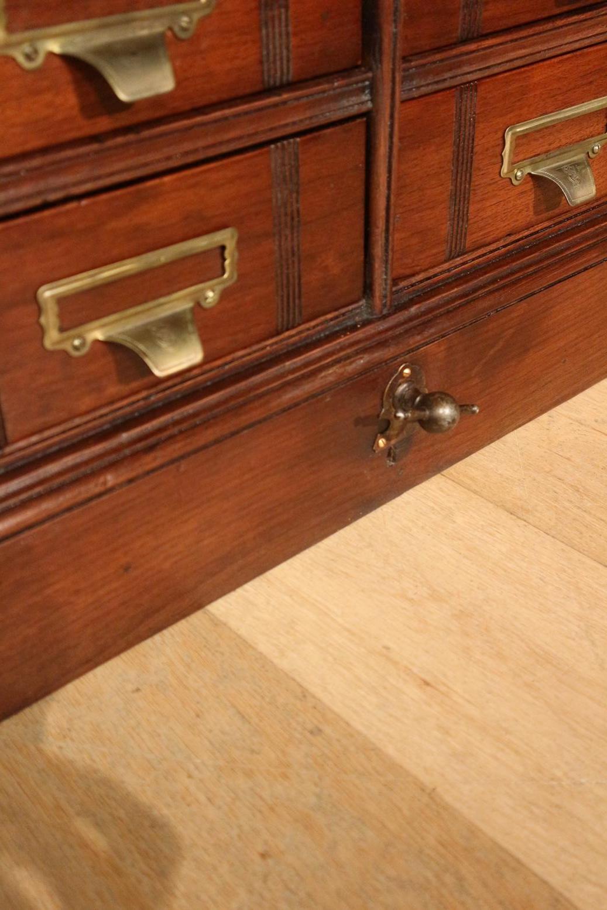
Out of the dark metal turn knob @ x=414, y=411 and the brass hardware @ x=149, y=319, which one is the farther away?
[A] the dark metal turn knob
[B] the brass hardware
A
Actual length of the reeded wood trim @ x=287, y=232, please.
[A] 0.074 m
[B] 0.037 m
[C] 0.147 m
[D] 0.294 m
A
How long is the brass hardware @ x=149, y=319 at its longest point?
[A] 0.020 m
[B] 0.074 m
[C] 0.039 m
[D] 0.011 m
B
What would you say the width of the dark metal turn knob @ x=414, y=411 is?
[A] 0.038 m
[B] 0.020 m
A
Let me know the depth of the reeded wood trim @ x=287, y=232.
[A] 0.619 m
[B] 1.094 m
A
